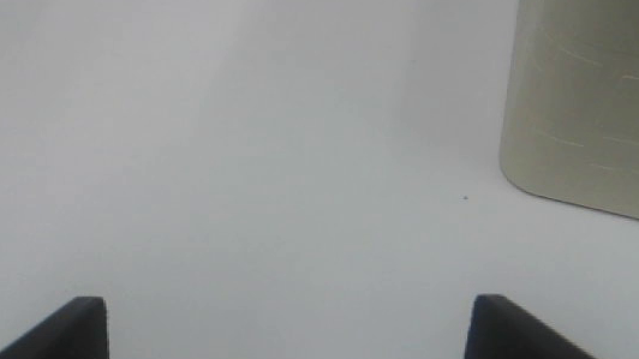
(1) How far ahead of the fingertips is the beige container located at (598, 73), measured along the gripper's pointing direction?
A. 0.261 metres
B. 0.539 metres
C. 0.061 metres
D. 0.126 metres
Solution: A
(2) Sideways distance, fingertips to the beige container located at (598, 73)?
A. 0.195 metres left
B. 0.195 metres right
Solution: B
